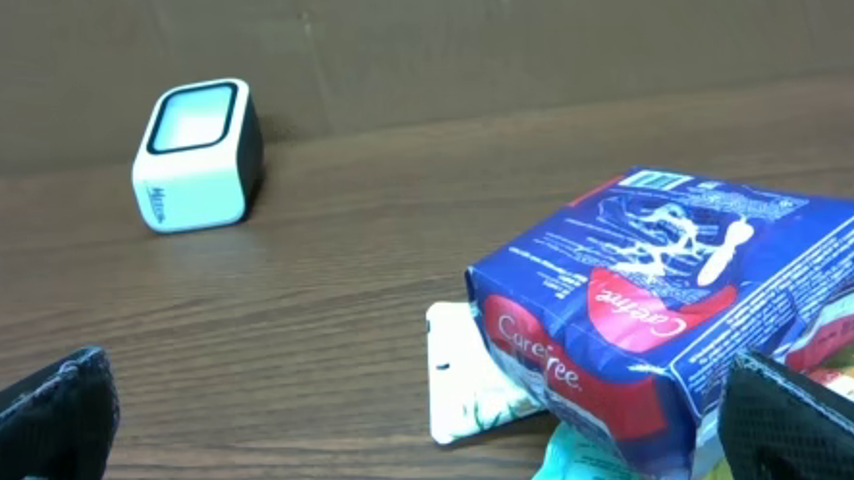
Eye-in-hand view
Operator: How far must you still advance to be level with the barcode?
Robot: 7.7 inches
Operator: Relative to the hand, does the barcode fall on the left or right?
Robot: right
